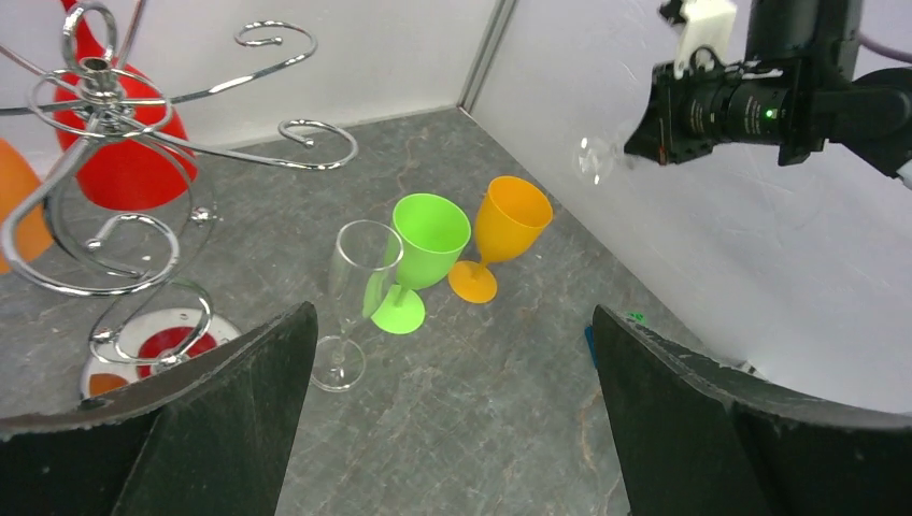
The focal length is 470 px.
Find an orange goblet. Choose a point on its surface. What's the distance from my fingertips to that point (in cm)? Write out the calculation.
Where the fingertips would meet: pixel (457, 317), depth ≈ 14.9 cm
Orange goblet: pixel (504, 225), depth ≈ 53.7 cm
Ahead = object depth - fingertip depth = 53.7 - 14.9 = 38.8 cm
Right of the fingertips ≈ 5.0 cm
Down from the fingertips ≈ -5.8 cm
Distance = sqrt(ahead^2 + right^2 + down^2) = sqrt(38.8^2 + 5.0^2 + (-5.8)^2) = 39.5 cm
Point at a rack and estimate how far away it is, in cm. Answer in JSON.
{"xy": [102, 106], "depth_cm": 22.4}
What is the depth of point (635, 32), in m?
0.72
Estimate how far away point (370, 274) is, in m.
0.37
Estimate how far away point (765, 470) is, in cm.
6.6
